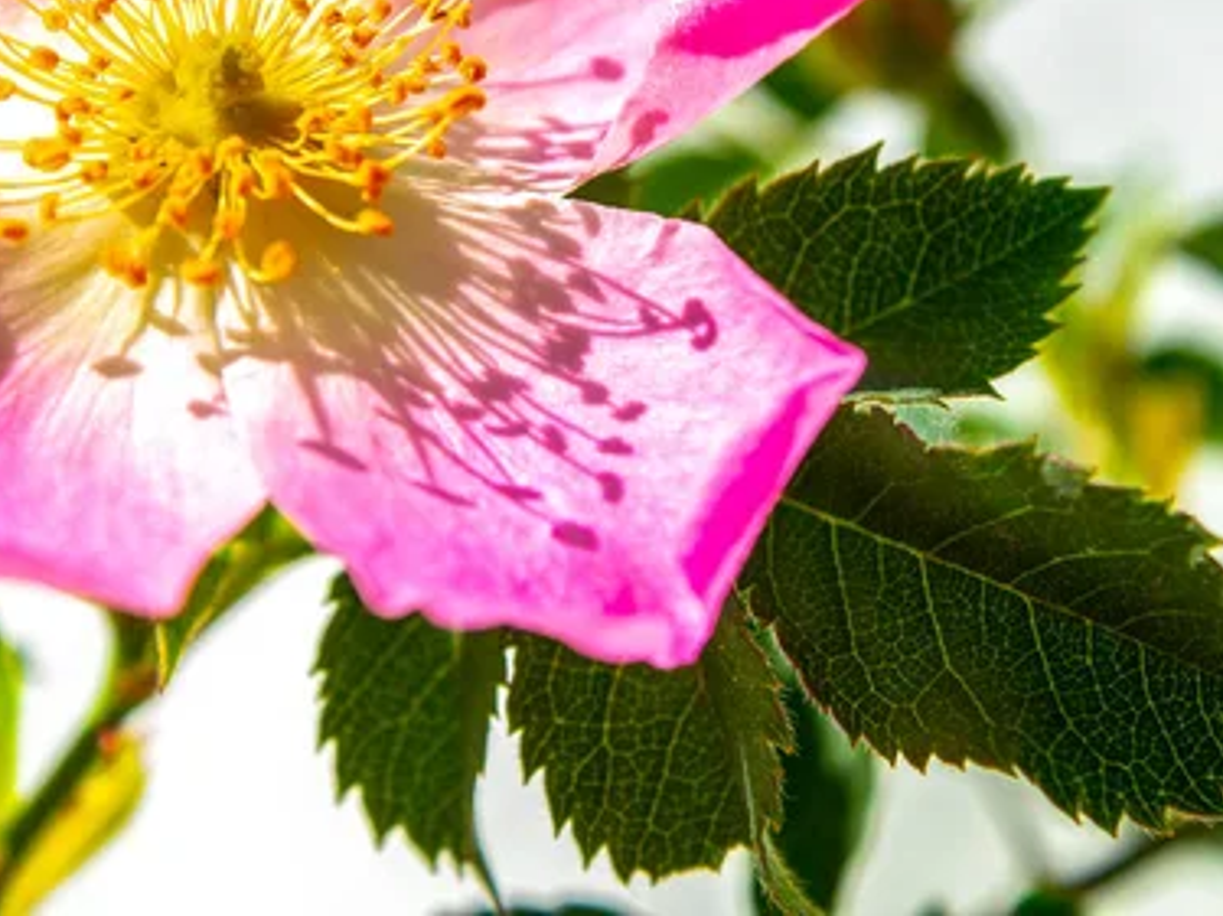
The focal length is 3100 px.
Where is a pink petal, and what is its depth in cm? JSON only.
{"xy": [543, 418], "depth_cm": 10.6}
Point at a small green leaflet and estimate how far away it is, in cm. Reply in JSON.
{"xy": [1032, 627], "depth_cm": 10.3}
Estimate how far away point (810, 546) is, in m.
0.105
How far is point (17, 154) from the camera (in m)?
0.115
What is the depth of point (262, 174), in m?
0.114
